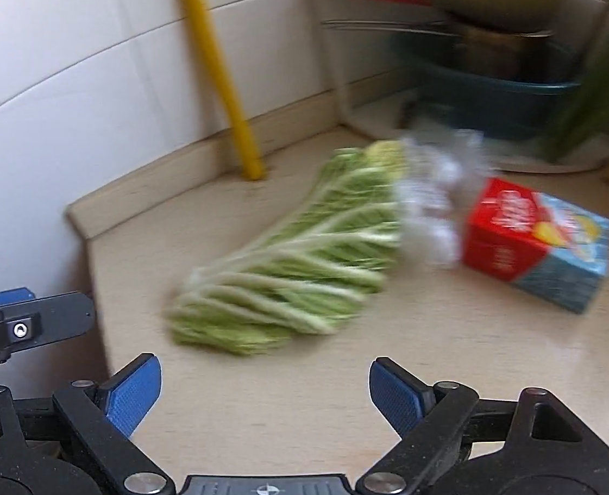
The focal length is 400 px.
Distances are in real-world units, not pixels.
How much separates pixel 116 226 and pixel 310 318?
0.854 ft

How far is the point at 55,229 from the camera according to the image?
0.38 m

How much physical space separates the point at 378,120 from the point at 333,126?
56mm

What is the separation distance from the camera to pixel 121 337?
289 millimetres

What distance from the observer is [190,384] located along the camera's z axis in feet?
0.83

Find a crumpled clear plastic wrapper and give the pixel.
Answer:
[437, 190]

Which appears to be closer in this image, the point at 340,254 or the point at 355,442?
the point at 355,442

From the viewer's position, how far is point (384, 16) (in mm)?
396

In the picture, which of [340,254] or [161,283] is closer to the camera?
[340,254]

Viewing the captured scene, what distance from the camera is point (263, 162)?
0.43 meters

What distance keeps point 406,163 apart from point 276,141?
167mm

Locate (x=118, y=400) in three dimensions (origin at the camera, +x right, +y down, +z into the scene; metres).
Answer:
(-0.048, 0.039, 0.091)

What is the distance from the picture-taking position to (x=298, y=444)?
215 millimetres

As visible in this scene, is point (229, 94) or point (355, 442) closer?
point (355, 442)

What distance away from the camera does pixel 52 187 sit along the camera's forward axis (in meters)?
0.35

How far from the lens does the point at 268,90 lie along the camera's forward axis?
0.41m

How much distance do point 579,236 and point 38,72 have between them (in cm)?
45.5

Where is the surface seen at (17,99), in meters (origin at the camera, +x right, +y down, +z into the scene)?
(-0.256, -0.141, 0.283)
